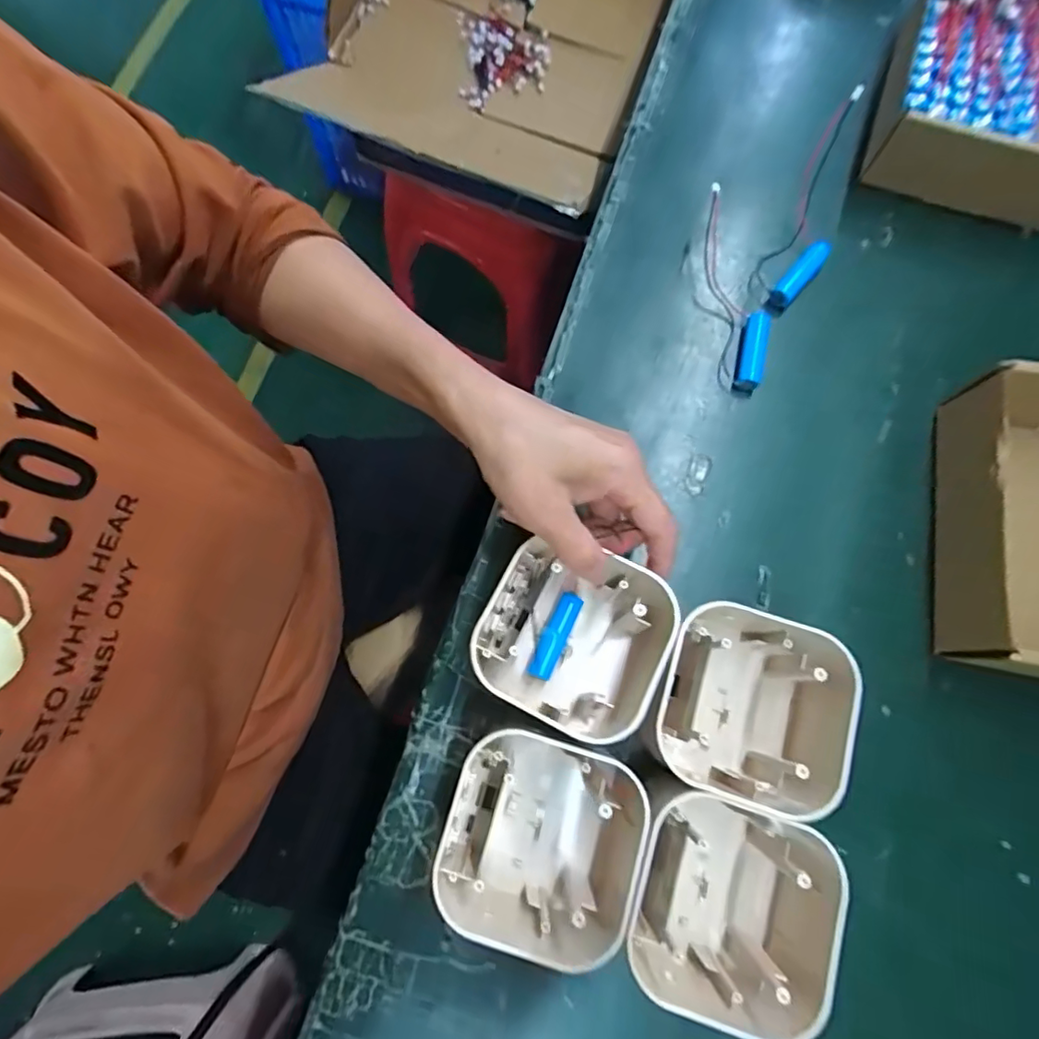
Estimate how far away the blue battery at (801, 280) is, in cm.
38.7
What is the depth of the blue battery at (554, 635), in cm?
32.4
